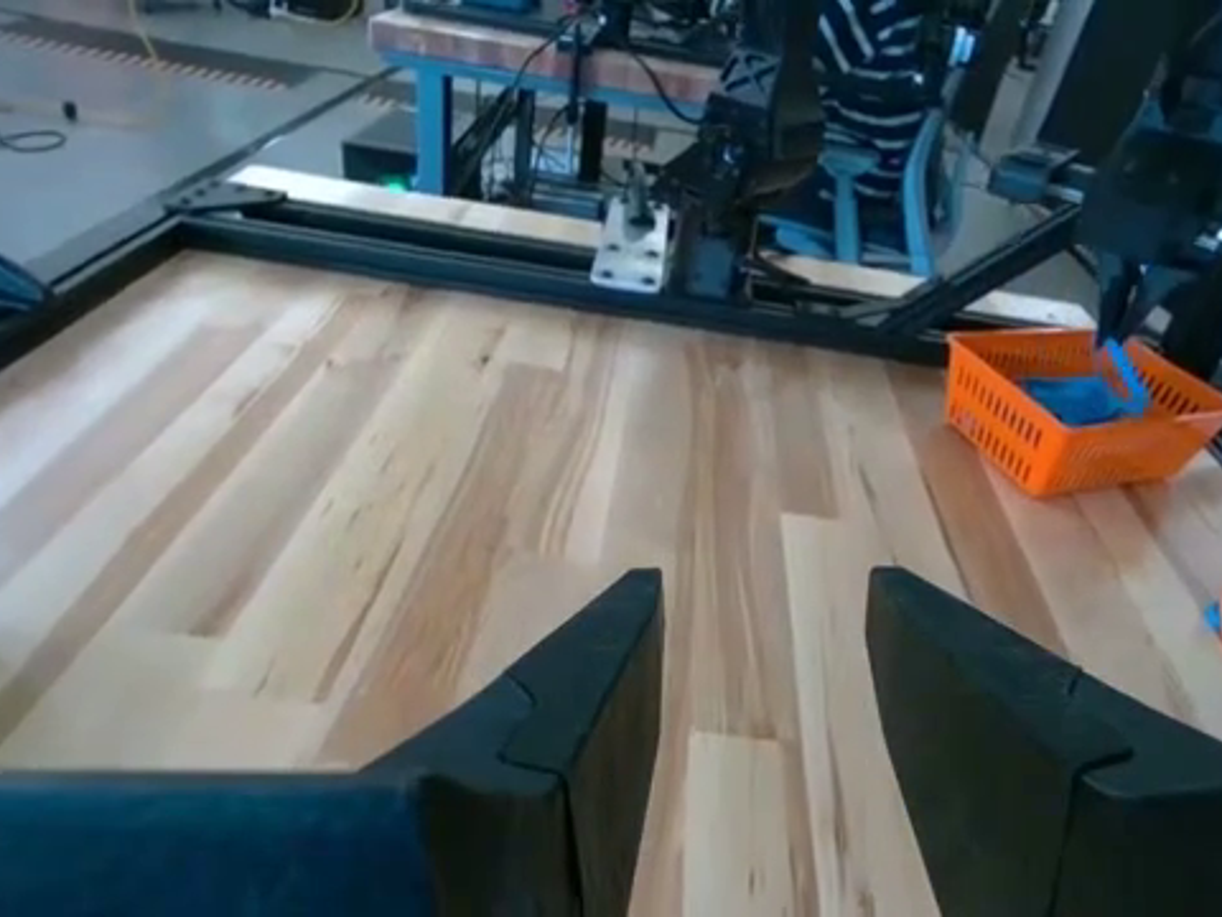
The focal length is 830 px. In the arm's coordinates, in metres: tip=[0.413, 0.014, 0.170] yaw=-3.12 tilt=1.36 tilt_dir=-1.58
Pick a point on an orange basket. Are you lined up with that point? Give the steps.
Orange basket: pixel (1055, 457)
Going straight down, the gripper lands: below the picture
Offset right in the picture ≈ 0.208 m
Offset up in the picture ≈ 0.307 m
Picture right, in the arm's axes = (cos(yaw), sin(yaw)) = (cos(-3.12), sin(-3.12)) = (-1.000, -0.022)
Picture up, in the arm's axes = (-sin(yaw), cos(yaw)) = (0.022, -1.000)
Move = offset right · picture right + offset up · picture up = 0.208 · (-1.000, -0.022) + 0.307 · (0.022, -1.000) = (-0.201, -0.312) m
Goal = tip + move = (0.413, 0.014) + (-0.201, -0.312) = (0.212, -0.298) m
Length of the move = √((-0.201)² + (-0.312)²) = 0.371 m
Lined up (within 0.02 m)? 0.371 ≥ 0.02, so no
